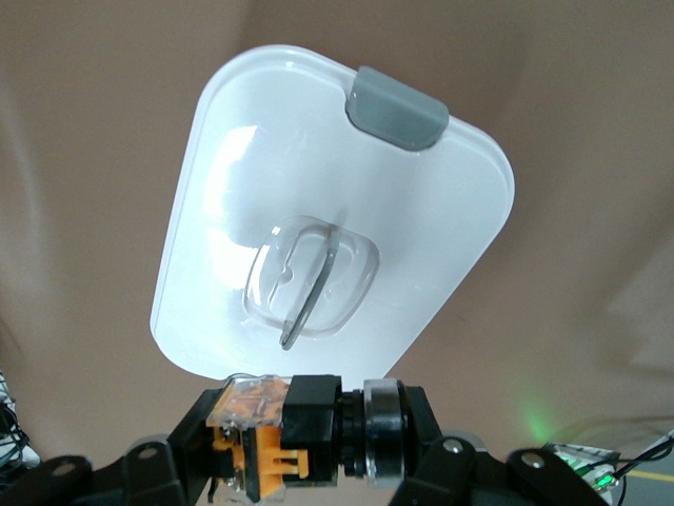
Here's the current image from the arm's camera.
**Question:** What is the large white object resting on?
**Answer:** It is resting on a plain brownish surface.

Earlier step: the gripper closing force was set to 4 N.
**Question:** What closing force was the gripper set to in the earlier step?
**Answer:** The gripper closing force was set to 4 N.

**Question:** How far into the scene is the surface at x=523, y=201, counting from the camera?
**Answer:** Approx. 47.3 cm

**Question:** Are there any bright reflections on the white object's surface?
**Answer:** Yes, there are bright glare spots on the left part of its glossy surface.

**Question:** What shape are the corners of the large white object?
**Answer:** The corners of the white object are rounded.

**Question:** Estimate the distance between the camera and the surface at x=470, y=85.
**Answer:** Approx. 39.7 cm

